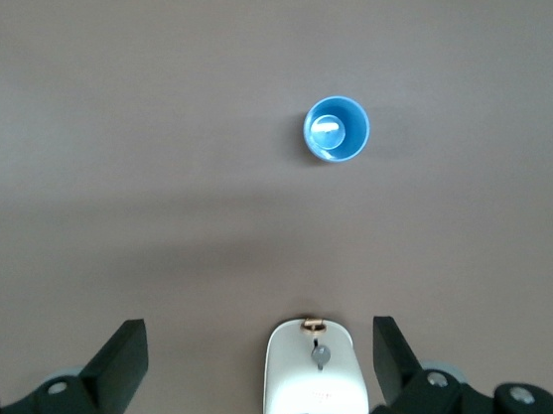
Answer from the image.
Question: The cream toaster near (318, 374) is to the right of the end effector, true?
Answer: Yep

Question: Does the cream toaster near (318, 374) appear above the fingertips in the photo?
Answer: Nope

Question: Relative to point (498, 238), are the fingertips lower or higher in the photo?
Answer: Lower

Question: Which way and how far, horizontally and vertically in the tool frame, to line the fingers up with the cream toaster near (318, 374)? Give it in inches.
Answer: 2.1 inches right and 8.4 inches down

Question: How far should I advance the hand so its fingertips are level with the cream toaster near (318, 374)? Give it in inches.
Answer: About 11.4 inches

